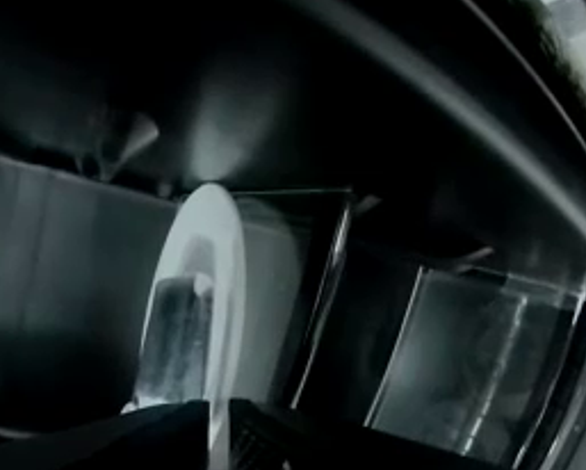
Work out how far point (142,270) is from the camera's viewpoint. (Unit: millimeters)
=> around 285 mm
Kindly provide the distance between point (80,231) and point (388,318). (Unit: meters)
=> around 0.277 m
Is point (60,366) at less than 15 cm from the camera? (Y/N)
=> N
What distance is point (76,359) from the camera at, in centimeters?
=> around 26.3 cm
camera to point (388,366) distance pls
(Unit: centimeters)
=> around 29.4 cm
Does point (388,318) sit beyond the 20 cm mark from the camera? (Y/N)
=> Y
